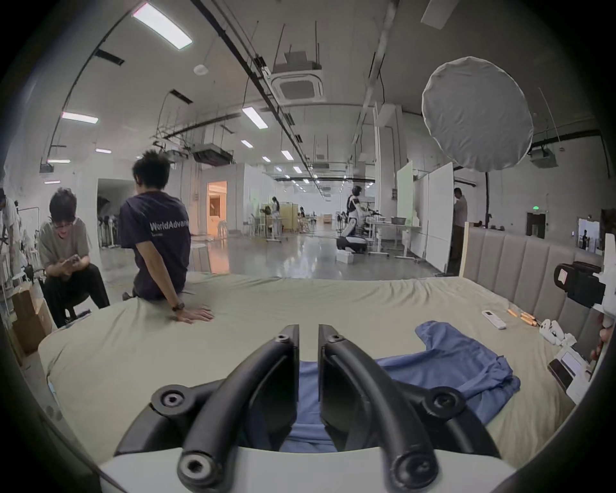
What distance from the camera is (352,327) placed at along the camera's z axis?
57.7 centimetres

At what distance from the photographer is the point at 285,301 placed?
77.0cm

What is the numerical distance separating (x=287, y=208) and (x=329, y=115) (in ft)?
13.096

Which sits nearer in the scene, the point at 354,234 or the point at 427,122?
the point at 427,122

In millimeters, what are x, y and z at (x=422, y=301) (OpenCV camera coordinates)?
(528, 252, 719)

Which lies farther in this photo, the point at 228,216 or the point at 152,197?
the point at 228,216

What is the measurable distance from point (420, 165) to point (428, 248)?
420.8 centimetres

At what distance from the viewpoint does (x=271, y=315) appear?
0.649 m

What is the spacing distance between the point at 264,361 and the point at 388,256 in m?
4.170

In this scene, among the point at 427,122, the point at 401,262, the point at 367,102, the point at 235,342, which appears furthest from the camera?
the point at 367,102

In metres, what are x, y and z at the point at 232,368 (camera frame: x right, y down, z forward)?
(-0.190, 0.305, 0.367)

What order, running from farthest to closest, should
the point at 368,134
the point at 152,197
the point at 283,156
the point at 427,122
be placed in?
the point at 283,156 → the point at 368,134 → the point at 427,122 → the point at 152,197

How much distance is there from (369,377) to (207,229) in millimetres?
8072

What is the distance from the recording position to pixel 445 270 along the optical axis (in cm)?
234.2

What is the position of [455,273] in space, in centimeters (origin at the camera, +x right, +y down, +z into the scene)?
(244.9, 43.2, 238.1)

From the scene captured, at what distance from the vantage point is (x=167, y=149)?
504.6 cm

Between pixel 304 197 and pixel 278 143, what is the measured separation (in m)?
2.569

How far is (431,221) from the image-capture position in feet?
9.604

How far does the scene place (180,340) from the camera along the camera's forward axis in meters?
0.436

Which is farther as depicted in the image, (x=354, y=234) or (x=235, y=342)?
(x=354, y=234)

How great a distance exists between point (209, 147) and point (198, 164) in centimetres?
176.6

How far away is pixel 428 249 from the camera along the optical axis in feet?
10.060

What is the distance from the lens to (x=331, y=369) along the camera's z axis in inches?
2.84
